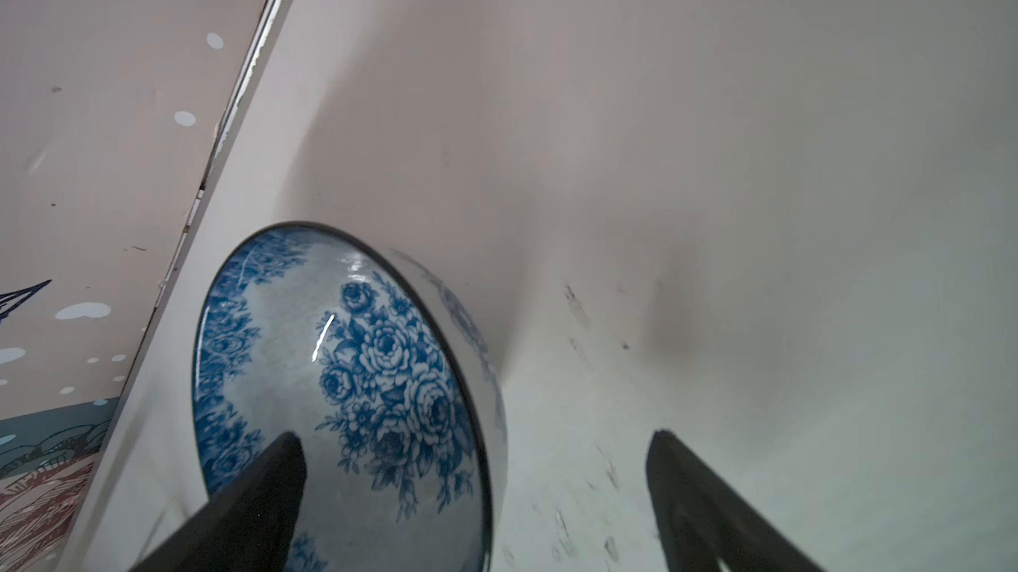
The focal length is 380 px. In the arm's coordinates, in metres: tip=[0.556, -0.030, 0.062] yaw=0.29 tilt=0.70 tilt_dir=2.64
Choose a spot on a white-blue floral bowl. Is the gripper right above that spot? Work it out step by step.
White-blue floral bowl: at (341, 348)
Where the gripper would land: (539, 388)
Gap right in the picture ≈ -0.080 m
Gap up in the picture ≈ 0.006 m
Picture right, in the arm's axes = (cos(yaw), sin(yaw)) = (cos(0.29), sin(0.29)) = (0.958, 0.286)
Picture up, in the arm's axes = (-sin(yaw), cos(yaw)) = (-0.286, 0.958)
Move = gap right × picture right + gap up × picture up = -0.080 × (0.958, 0.286) + 0.006 × (-0.286, 0.958) = (-0.078, -0.017) m
New position = tip + move = (0.556, -0.030) + (-0.078, -0.017) = (0.478, -0.047) m
Length of the move = √((-0.078)² + (-0.017)²) = 0.080 m
Lined up (within 0.02 m)? 0.080 ≥ 0.02, so no
